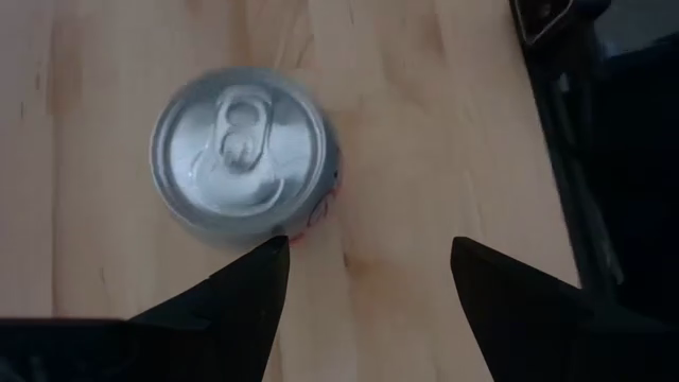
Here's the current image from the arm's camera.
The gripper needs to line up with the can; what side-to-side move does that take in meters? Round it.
left: 0.04 meters
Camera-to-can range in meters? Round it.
0.11 meters
